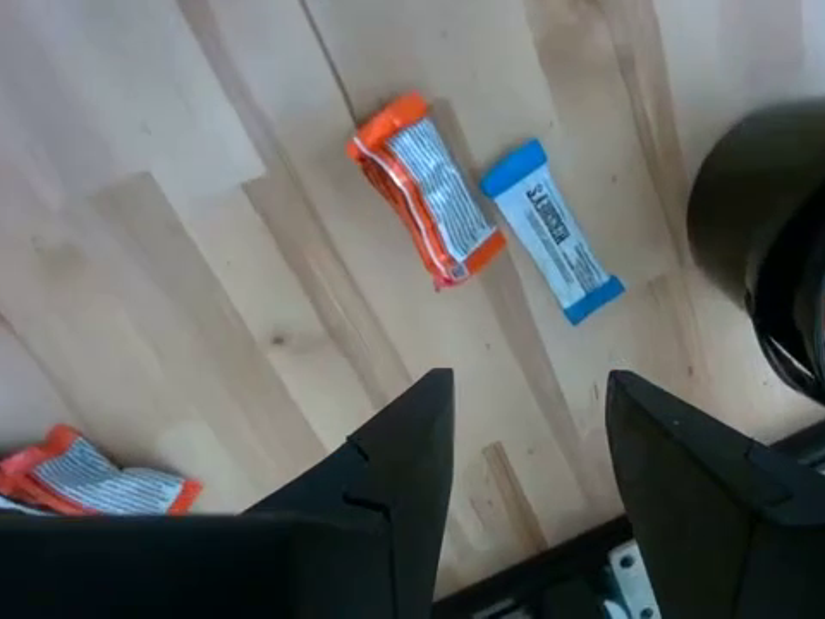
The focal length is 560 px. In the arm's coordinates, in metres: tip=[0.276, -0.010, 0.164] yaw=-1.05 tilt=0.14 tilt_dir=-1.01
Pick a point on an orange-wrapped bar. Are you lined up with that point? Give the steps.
Orange-wrapped bar: pixel (428, 186)
Spot straight below the gripper: (465, 225)
Error right in the picture ≈ -0.017 m
Error up in the picture ≈ 0.019 m
Picture right, in the arm's axes = (cos(yaw), sin(yaw)) = (cos(-1.05), sin(-1.05)) = (0.498, -0.867)
Picture up, in the arm's axes = (-sin(yaw), cos(yaw)) = (0.867, 0.498)
Move = error right * picture right + error up * picture up = -0.017 * (0.498, -0.867) + 0.019 * (0.867, 0.498) = (0.008, 0.024) m
New position = tip + move = (0.276, -0.010) + (0.008, 0.024) = (0.284, 0.014) m
Distance to move = sqrt(0.008^2 + 0.024^2) = 0.025 m
Lined up (within 0.02 m)? 0.025 >= 0.02, so no
